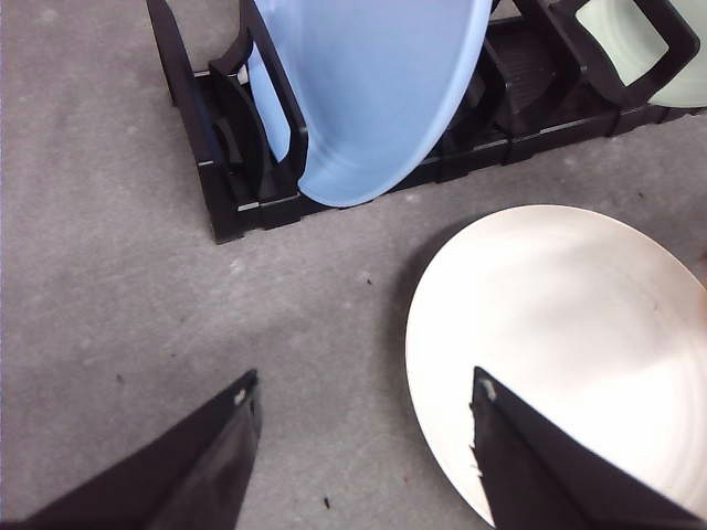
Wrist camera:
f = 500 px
### between the spot at (581, 245) and the spot at (465, 505) which is further from camera
the spot at (581, 245)

### Work out how far the spot at (581, 245) is from the spot at (465, 505). In centimeters, please.
roughly 18.1 centimetres

### What distance separates the spot at (214, 175) from the camera (centimeters)?
roughly 24.7 centimetres

### Depth to the spot at (214, 319), please. In centimeters, please.
roughly 28.9 centimetres

